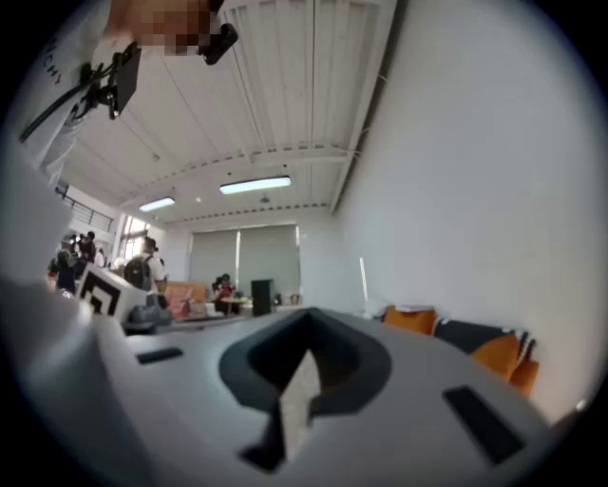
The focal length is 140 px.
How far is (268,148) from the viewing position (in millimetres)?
1884

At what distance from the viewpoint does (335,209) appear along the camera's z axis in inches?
148.51

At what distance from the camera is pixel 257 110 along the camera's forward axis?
129.6 centimetres

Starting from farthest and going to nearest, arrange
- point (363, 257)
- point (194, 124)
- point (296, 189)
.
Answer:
point (296, 189)
point (363, 257)
point (194, 124)

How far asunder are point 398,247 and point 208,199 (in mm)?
3718

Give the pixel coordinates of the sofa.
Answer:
(456,341)

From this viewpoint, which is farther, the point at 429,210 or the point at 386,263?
the point at 386,263

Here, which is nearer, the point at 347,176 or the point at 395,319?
the point at 395,319

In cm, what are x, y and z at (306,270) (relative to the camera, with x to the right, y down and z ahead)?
(0.6, 76.1, 340.6)

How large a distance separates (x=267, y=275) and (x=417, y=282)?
325.2cm

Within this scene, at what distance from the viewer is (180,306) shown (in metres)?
2.178

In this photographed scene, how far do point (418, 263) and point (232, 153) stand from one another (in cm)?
267.0

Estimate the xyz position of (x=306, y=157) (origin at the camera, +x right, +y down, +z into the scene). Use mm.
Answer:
(4, -1195, 1928)

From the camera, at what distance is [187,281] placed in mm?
3418

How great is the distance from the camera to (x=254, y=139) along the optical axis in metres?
1.688

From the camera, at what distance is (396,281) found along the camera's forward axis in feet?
4.184

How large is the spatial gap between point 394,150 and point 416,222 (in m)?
0.708

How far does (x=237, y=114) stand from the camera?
129.2 centimetres
